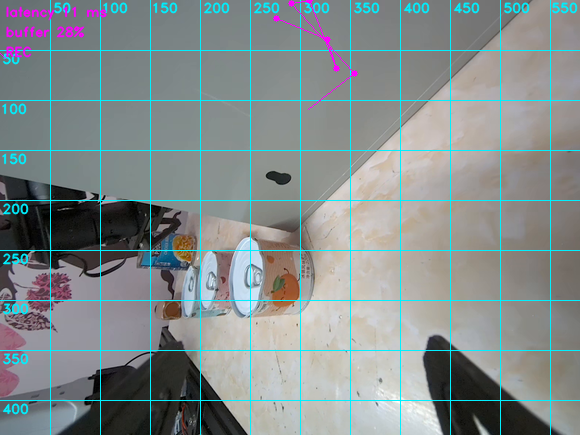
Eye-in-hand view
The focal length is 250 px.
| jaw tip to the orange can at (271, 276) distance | 138 millimetres |
